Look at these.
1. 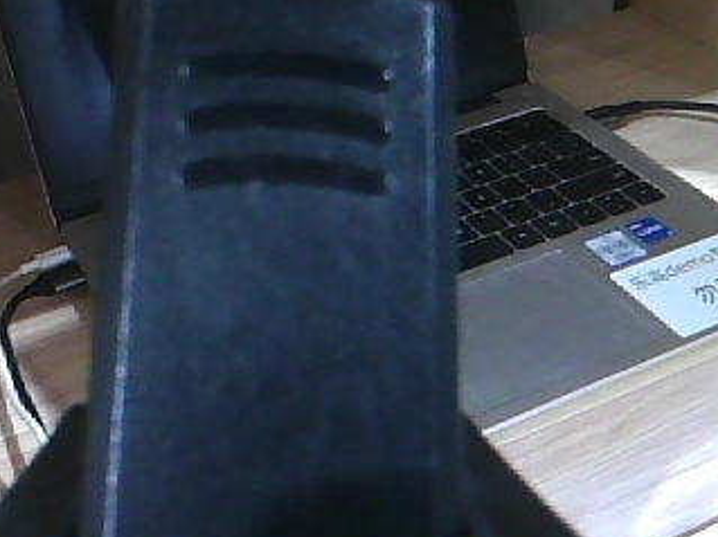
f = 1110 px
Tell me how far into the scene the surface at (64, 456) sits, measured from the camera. ~0.110 m
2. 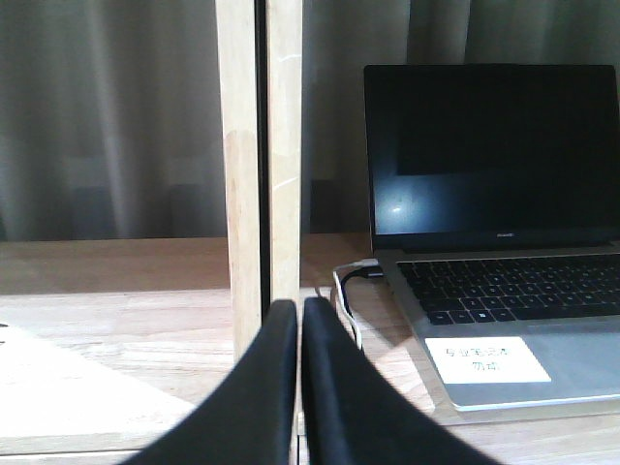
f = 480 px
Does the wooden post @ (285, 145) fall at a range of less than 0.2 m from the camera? No
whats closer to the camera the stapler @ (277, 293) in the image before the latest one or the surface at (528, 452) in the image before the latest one The stapler @ (277, 293) in the image before the latest one
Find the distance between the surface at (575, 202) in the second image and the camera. ~0.562 m
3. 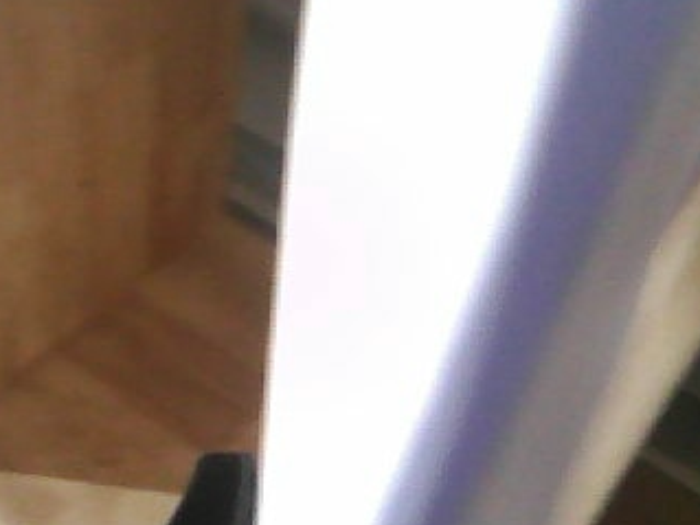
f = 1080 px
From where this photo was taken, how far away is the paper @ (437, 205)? ~0.071 m
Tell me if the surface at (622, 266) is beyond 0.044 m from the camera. Yes
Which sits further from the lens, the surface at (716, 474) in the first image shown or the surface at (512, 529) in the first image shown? The surface at (716, 474) in the first image shown
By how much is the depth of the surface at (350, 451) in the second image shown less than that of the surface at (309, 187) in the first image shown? 0.033 m
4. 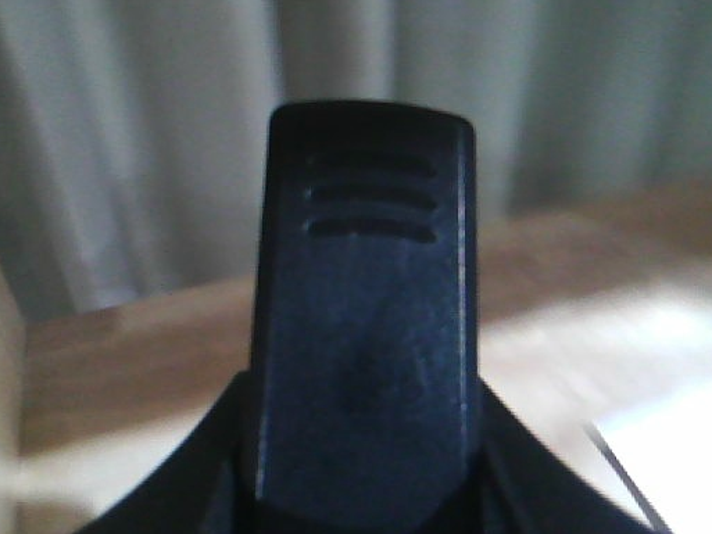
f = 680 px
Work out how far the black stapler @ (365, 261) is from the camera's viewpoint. ~0.095 m
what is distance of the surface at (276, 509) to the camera ~0.085 m
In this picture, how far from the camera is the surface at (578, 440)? ~0.339 m
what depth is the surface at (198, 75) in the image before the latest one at ~0.654 m
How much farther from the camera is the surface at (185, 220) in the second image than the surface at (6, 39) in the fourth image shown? 0.299 m
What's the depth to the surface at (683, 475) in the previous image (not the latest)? ~0.715 m
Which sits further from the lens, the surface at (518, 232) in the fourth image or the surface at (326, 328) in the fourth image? The surface at (518, 232) in the fourth image
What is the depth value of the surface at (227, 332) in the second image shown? ~0.418 m
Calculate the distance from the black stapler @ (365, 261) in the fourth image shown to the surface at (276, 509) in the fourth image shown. ~0.034 m
